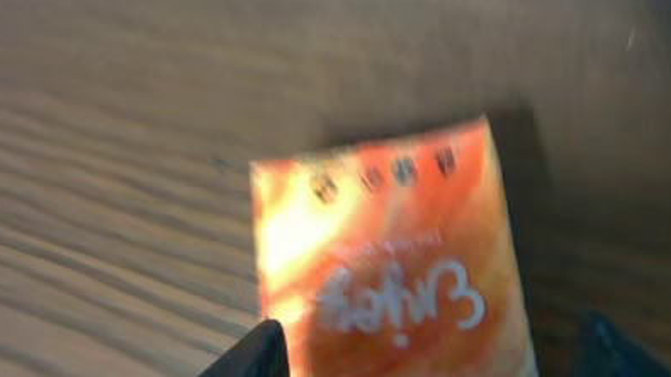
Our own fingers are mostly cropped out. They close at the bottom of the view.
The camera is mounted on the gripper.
Measure the sideways offset of the small orange tissue packet at (389,284) from the jaws. (in centimeters) Digits only. Positive means right.
Answer: -0.5
If we only count the gripper's forward direction, how far is the small orange tissue packet at (389,284) from the fingertips (centimeters)? Digits only.
Answer: 1.0
How far is the small orange tissue packet at (389,284) displaced vertically from the end effector's aim, in the end effector frame (centimeters)? Digits only. Use signs: + is up.
Answer: +0.9
